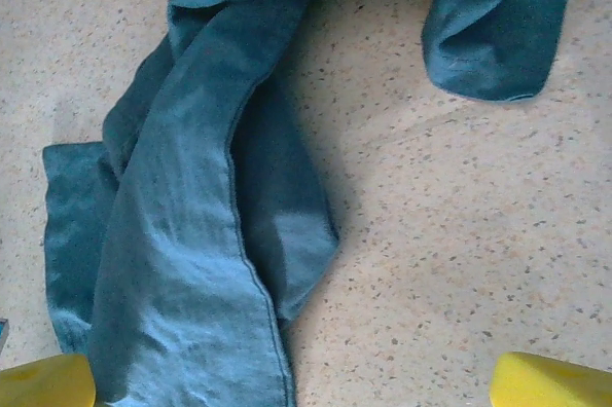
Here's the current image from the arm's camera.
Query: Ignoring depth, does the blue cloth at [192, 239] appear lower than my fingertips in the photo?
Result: No.
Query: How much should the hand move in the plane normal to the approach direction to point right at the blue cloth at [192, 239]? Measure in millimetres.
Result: Move the gripper 52 millimetres left and 34 millimetres down.
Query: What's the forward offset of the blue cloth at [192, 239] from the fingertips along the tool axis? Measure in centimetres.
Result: The blue cloth at [192, 239] is 12.7 centimetres ahead.
